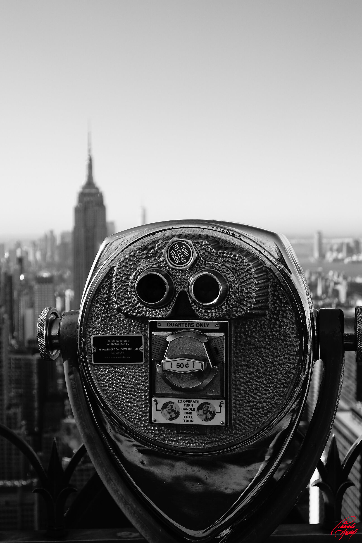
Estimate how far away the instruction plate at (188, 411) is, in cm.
96.5
